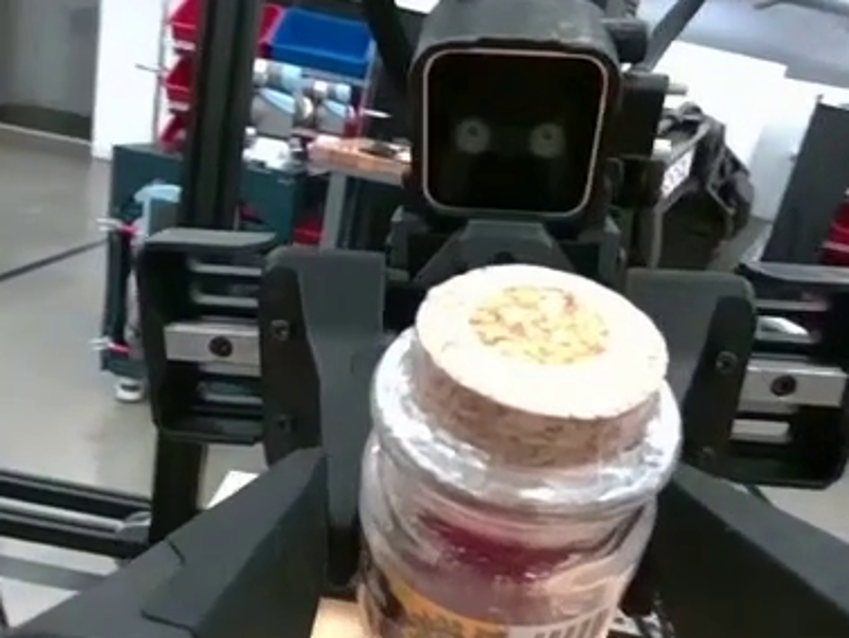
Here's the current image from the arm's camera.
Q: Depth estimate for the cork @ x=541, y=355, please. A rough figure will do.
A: 8 centimetres
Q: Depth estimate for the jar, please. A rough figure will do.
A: 8 centimetres
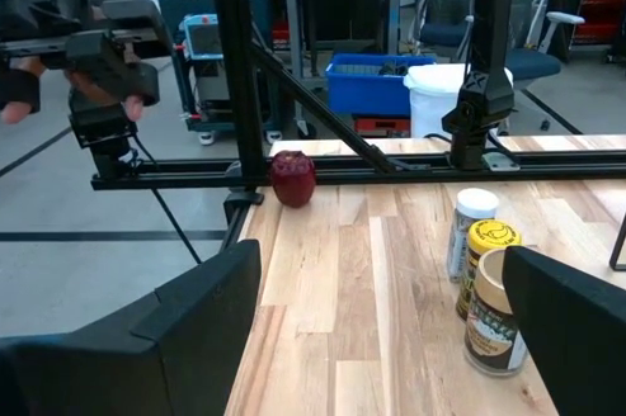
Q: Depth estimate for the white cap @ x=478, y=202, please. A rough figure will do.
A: 45 centimetres
